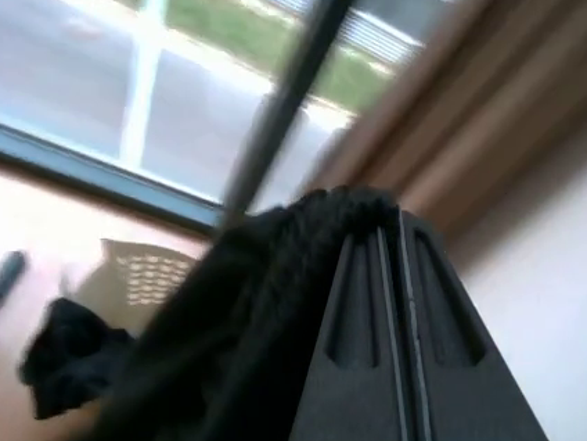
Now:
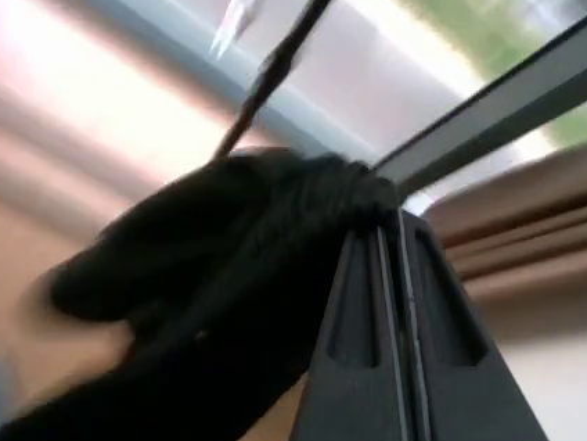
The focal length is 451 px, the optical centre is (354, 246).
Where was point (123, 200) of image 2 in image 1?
hidden
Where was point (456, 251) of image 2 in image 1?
hidden
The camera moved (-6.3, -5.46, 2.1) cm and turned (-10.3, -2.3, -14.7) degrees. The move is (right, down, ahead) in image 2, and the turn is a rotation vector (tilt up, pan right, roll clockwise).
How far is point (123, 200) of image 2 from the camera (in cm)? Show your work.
Match in image 1: hidden, so can't triangulate
Depth by eye ~ 114.5 cm
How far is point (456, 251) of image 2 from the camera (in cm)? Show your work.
Match in image 1: hidden, so can't triangulate
Depth by eye ~ 123.7 cm
